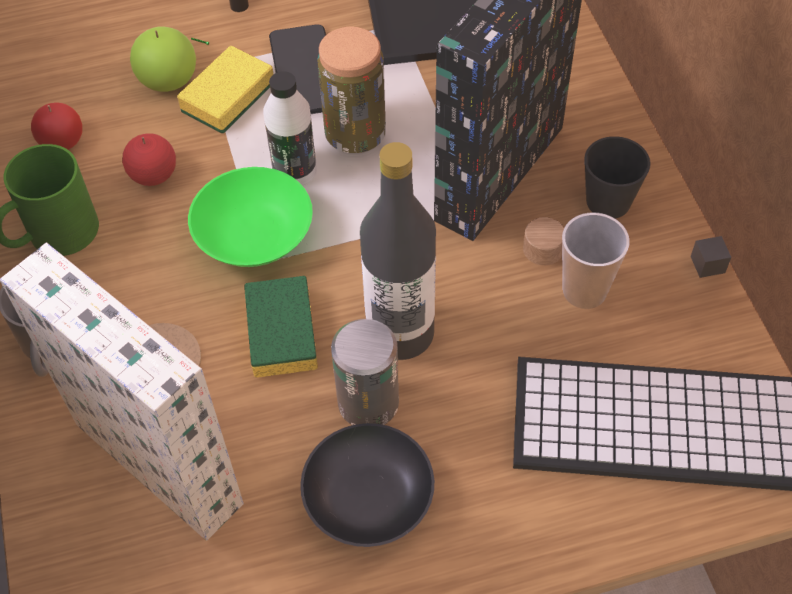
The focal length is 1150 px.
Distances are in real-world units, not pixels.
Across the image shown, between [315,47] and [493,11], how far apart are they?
0.425 meters

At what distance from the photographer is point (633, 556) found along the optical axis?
3.760 feet

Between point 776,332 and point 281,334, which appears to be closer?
point 281,334

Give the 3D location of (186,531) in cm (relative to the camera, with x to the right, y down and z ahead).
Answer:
(-21.3, 23.8, 116.9)

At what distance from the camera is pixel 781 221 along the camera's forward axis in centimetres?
145.4

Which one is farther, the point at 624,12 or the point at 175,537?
the point at 624,12

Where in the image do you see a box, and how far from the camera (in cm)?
[498,103], 121.3 cm

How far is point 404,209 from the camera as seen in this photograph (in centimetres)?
109.2

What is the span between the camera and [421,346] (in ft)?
4.158

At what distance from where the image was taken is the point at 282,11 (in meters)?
1.592

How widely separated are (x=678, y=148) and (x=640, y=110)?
0.830 feet

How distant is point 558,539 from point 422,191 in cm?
46.8

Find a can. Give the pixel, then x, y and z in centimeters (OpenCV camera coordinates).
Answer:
(366, 372), at (-2.9, 7.4, 113.0)

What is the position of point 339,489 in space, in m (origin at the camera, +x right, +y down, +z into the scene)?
(-0.059, 0.199, 1.187)

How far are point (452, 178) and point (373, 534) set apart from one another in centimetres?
40.7

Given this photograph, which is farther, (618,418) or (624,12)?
(624,12)

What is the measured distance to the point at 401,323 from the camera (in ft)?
3.986

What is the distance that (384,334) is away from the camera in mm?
1152

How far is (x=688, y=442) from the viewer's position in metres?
1.200
